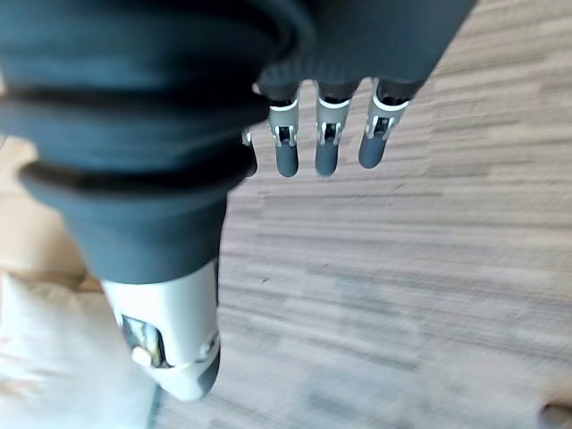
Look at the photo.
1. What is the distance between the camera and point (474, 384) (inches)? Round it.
approximately 18 in
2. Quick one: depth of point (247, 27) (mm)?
approximately 48 mm
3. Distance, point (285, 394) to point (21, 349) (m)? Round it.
approximately 0.56 m
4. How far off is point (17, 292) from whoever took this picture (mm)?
approximately 623 mm
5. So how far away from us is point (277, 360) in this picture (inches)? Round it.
approximately 25 in
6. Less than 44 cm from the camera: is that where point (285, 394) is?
no
